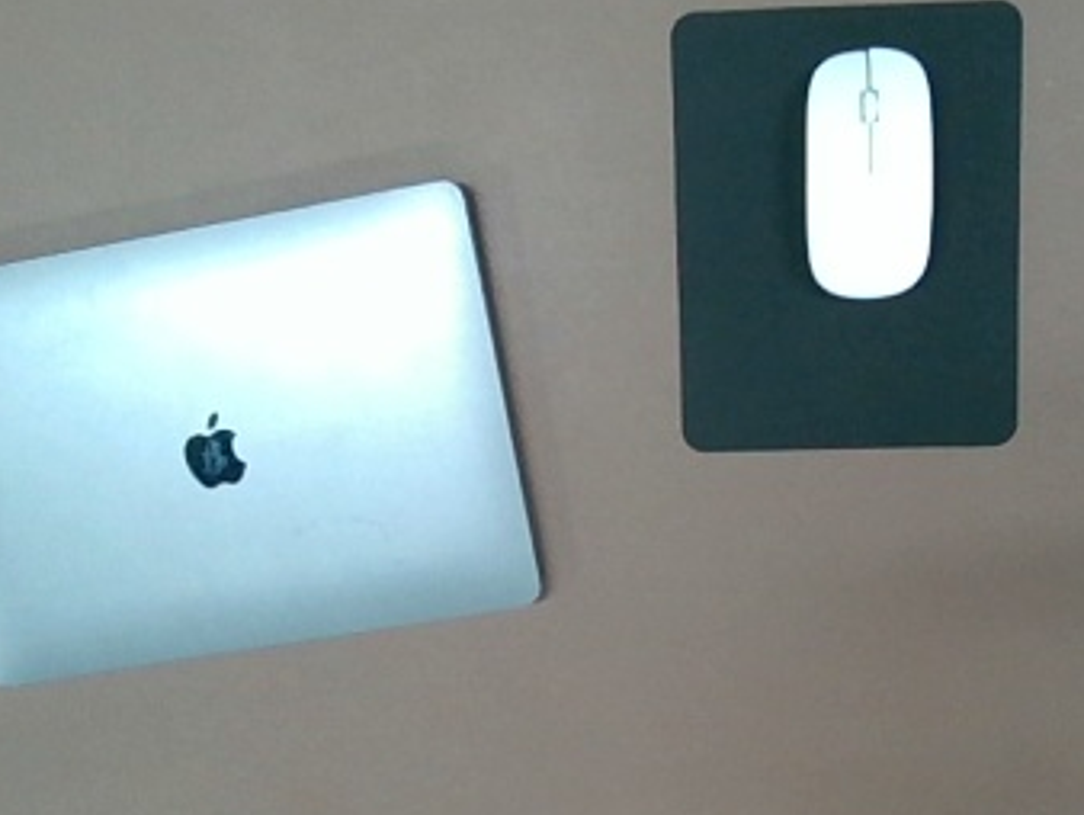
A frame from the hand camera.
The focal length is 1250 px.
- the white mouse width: 5.8 centimetres.
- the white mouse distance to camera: 56.7 centimetres.
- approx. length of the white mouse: 11.2 centimetres.
